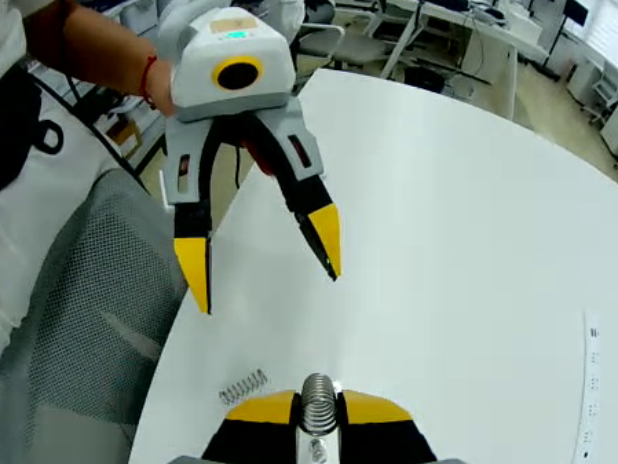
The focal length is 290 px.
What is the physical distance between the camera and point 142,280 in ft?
0.98

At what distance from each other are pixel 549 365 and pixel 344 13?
7.156 ft

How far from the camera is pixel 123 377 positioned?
0.884 ft

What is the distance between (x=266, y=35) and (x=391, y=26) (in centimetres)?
223.7

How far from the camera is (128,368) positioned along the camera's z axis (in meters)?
0.28

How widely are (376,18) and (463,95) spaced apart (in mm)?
929

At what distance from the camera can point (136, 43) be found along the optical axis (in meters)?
0.20

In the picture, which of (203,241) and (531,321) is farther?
(531,321)

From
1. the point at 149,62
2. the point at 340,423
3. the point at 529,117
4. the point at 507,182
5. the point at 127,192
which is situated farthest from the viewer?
the point at 529,117

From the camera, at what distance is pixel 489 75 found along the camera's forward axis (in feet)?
6.84

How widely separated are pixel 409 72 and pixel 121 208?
2.03 m

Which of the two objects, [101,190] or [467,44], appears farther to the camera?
[467,44]

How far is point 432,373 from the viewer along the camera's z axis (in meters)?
0.27

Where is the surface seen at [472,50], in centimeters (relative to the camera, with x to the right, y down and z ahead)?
(145.9, -171.2, 195.9)

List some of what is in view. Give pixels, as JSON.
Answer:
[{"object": "mesh office chair", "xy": [81, 357]}]

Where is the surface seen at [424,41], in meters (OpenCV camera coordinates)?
(1.142, -1.976, 2.331)

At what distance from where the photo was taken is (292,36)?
1380 millimetres

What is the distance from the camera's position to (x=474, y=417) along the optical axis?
0.23m
